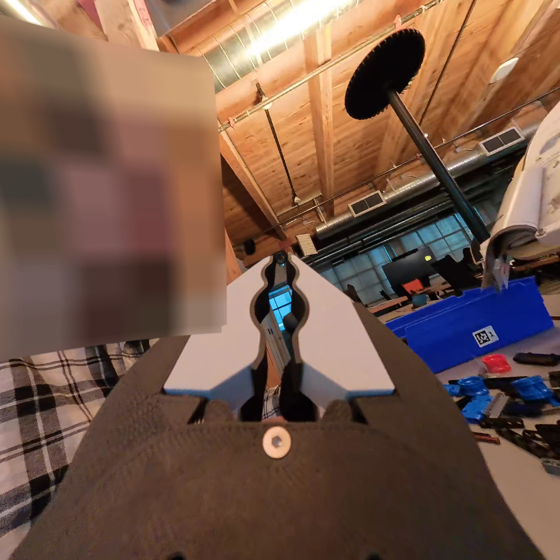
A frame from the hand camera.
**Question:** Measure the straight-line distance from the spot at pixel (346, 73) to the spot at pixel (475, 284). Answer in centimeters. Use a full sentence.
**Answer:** The distance separating the spot at pixel (346, 73) and the spot at pixel (475, 284) is roughly 278.1 cm.

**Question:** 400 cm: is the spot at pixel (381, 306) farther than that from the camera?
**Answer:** No.

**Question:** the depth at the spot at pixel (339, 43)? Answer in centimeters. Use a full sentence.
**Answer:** The estimated depth of the spot at pixel (339, 43) from the camera is 243.1 cm.

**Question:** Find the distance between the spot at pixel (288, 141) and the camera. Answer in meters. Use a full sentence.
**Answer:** In this image, the depth of the spot at pixel (288, 141) is roughly 3.415 m.

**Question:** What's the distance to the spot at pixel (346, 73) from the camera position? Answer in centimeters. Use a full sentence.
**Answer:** The spot at pixel (346, 73) appears at a camera distance of 278.9 cm.

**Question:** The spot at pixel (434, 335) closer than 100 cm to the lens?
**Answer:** Yes.

